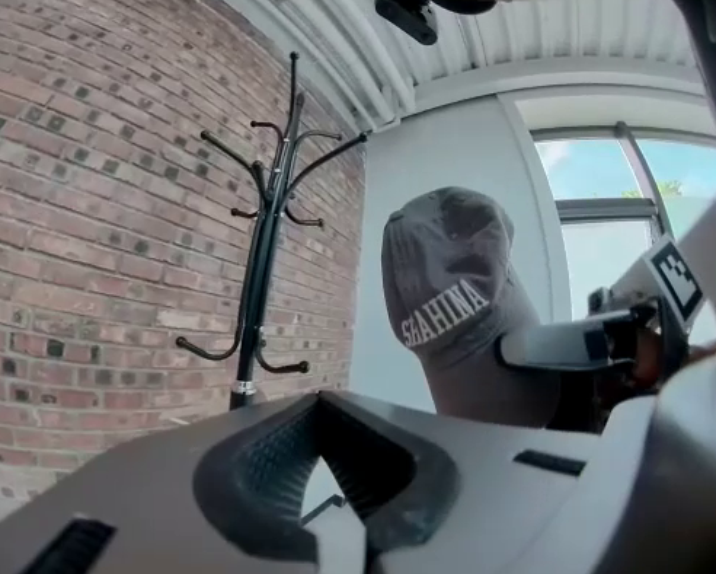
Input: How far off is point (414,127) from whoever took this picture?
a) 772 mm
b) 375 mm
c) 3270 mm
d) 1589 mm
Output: d
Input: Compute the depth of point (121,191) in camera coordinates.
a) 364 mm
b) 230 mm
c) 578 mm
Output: a
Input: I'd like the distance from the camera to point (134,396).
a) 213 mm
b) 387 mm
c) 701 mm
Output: b
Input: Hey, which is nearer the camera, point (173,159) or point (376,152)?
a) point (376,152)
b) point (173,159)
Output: b
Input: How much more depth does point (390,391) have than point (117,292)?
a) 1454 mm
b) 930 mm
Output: b
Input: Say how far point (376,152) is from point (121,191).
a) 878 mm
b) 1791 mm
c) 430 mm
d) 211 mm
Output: b
